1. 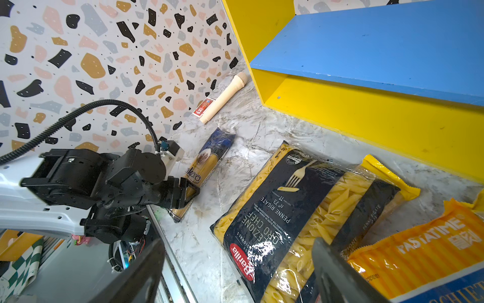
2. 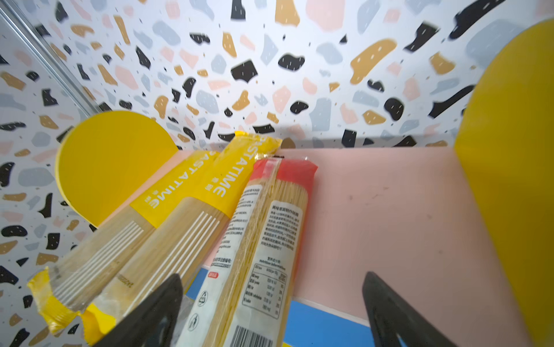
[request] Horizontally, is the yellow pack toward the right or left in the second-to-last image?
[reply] right
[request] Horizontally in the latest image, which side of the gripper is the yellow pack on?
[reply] left
